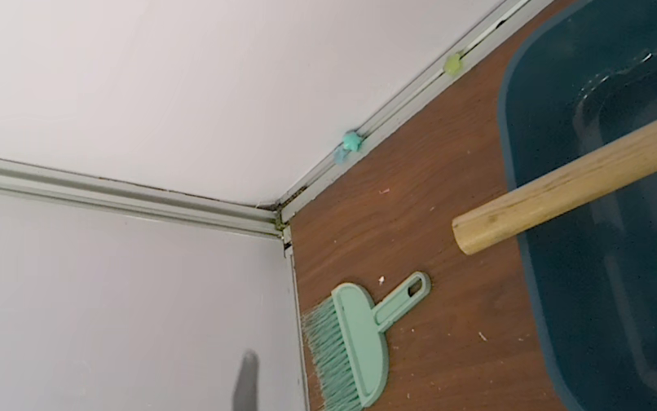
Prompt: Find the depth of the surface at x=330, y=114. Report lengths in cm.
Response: approx. 63.0 cm

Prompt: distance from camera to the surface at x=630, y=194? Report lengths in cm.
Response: approx. 40.1 cm

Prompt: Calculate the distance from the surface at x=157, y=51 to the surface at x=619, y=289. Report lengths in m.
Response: approx. 0.401 m

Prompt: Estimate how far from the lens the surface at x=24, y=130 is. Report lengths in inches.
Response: approx. 21.7 in

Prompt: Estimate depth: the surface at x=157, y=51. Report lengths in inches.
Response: approx. 19.4 in

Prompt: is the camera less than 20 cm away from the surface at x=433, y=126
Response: no

